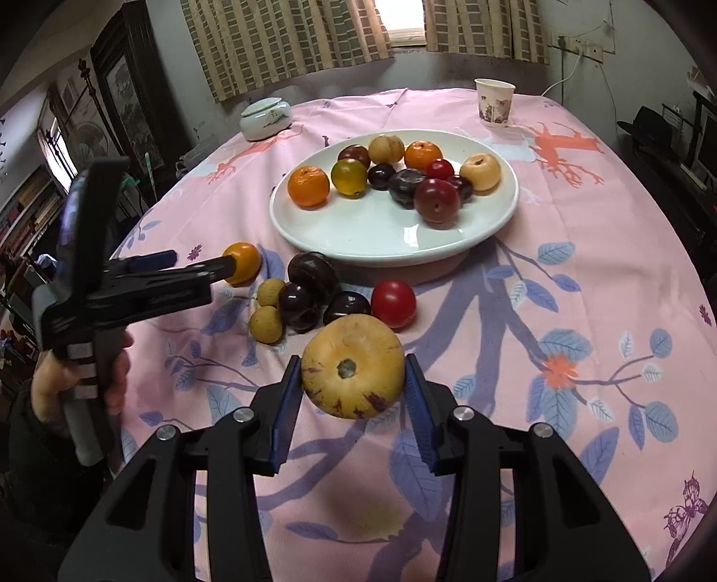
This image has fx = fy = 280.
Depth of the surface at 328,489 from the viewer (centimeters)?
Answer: 12.6cm.
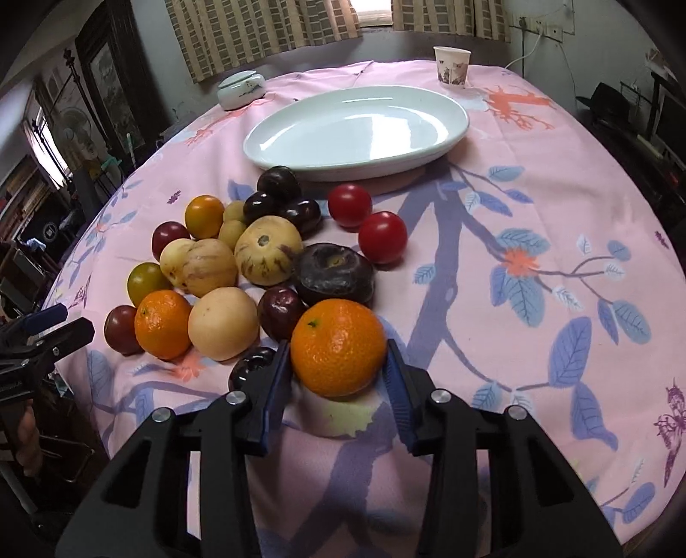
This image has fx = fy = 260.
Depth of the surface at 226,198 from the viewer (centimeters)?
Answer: 24.7cm.
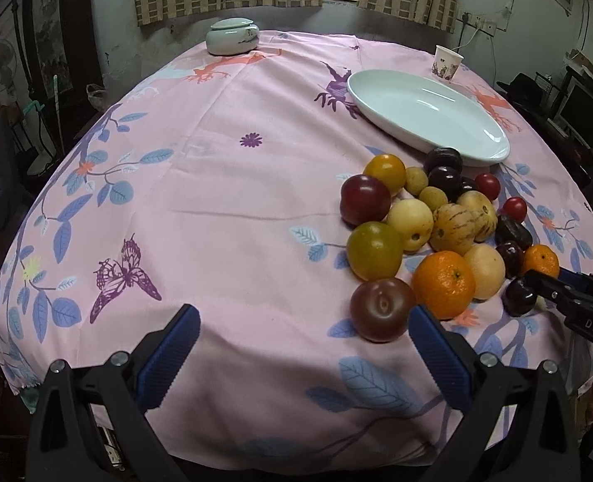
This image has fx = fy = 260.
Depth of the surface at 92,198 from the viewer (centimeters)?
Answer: 21.0cm.
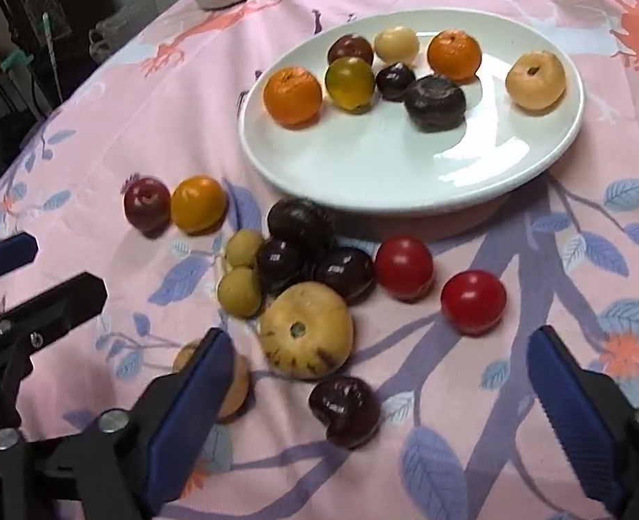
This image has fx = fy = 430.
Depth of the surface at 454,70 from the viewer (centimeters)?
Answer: 29.4cm.
